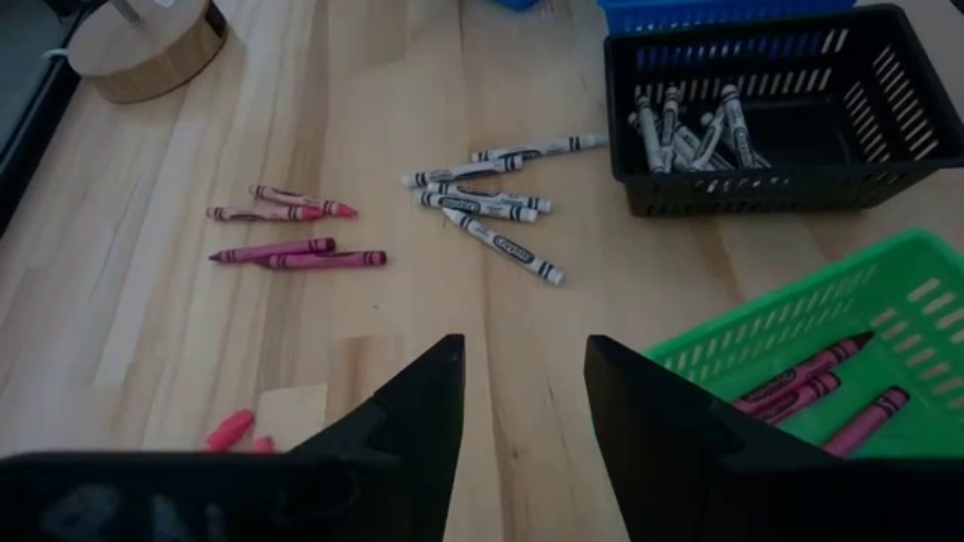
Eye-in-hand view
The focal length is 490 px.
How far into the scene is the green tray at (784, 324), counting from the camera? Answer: 21.7 centimeters.
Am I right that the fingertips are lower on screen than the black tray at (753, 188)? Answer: Yes.
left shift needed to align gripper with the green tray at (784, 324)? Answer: No.
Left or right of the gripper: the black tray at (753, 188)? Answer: Right.
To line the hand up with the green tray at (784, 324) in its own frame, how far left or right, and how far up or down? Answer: 12.3 centimeters to the right; 3.9 centimeters down.
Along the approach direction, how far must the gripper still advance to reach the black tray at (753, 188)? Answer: 15.1 centimeters.
